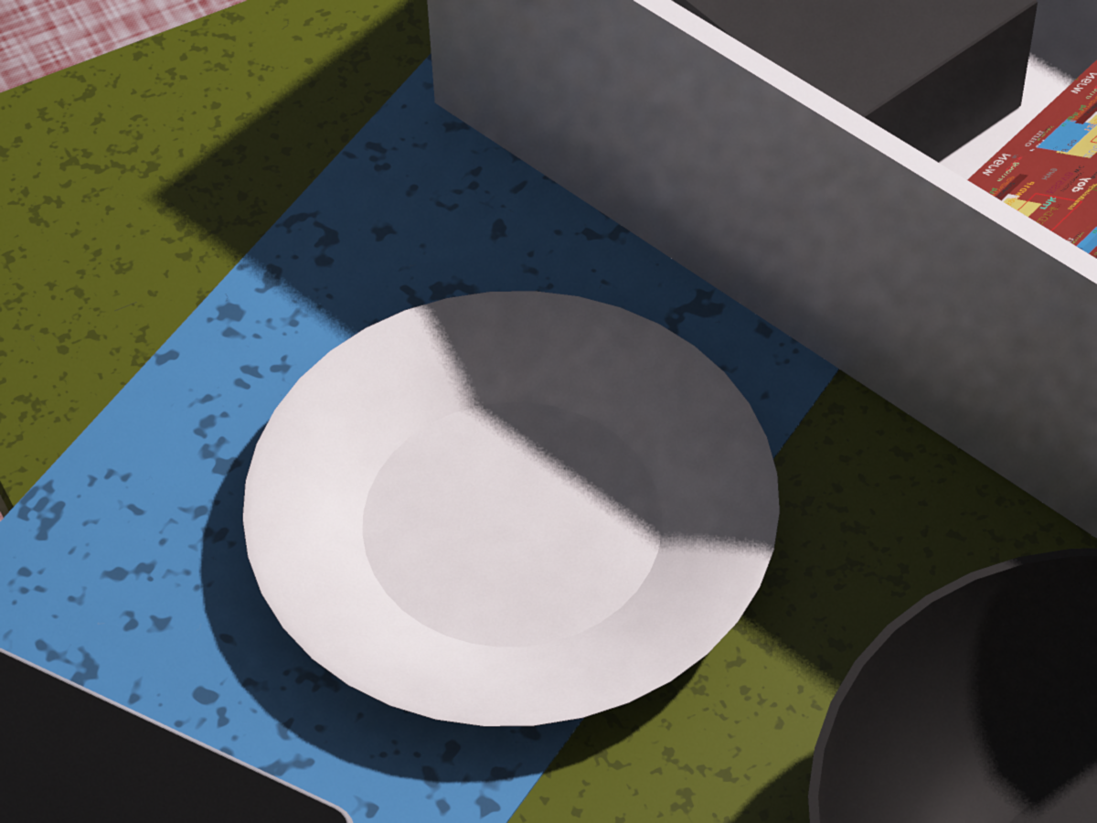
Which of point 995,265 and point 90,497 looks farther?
point 90,497

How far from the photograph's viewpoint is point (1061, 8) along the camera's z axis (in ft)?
3.698

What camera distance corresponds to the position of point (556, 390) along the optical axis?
1011mm

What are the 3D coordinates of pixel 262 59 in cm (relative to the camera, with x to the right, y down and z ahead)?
(-11.3, -13.9, 112.5)

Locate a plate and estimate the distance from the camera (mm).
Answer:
[511,508], 982 mm

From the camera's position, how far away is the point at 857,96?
40.23 inches

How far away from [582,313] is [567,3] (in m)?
0.110

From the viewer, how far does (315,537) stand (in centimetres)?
96.8

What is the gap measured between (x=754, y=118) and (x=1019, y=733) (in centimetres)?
22.4

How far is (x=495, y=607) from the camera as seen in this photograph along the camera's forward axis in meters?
0.958

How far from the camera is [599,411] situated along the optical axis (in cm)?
100.6

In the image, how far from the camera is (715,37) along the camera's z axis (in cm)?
95.7

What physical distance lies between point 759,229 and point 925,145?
9.6cm

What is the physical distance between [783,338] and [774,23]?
11.7 centimetres

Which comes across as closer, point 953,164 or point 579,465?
point 579,465

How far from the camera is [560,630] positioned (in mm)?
951

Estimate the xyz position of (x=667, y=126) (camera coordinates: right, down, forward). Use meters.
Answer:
(0.042, -0.100, 1.002)

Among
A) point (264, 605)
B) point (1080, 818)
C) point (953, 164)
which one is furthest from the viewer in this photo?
point (953, 164)
